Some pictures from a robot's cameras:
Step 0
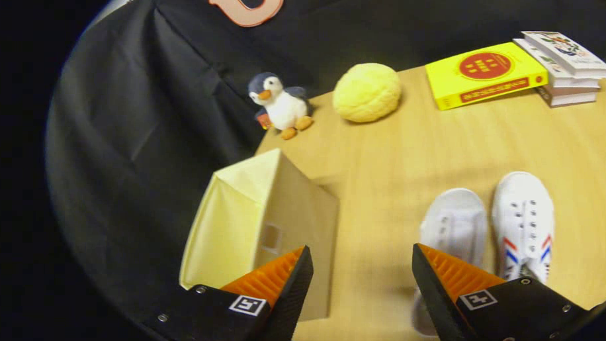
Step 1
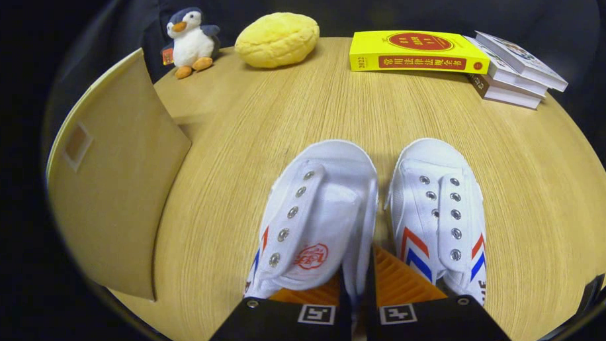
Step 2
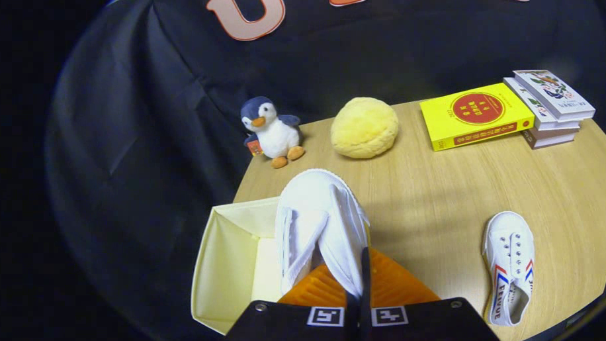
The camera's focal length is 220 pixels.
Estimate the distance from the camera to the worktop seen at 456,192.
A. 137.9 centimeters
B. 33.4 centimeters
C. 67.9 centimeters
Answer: B.
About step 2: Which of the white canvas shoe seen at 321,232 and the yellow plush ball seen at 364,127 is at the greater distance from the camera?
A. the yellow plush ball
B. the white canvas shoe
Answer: A.
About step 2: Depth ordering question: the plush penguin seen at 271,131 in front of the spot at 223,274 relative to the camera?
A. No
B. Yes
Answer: A.
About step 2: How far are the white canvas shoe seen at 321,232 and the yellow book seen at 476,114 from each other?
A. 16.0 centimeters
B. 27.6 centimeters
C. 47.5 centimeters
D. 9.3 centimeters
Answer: C.
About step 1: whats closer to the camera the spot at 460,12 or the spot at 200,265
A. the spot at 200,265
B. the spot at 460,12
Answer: A.
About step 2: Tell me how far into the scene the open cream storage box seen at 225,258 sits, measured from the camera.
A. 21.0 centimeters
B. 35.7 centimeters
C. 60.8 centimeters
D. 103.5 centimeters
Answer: B.
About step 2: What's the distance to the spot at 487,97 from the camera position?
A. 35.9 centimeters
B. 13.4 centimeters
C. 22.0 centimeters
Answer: A.
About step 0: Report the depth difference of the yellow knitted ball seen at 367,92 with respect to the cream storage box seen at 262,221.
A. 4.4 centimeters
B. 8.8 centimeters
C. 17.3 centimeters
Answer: C.
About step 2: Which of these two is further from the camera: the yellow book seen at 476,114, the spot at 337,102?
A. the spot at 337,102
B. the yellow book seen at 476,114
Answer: A.
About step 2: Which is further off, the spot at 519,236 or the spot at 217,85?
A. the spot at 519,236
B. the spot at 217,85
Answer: B.
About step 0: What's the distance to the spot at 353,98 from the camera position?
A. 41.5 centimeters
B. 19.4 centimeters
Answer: A.
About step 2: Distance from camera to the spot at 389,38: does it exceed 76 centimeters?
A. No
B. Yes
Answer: A.
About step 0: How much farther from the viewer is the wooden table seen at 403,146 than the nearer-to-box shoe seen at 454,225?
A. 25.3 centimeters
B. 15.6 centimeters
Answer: B.
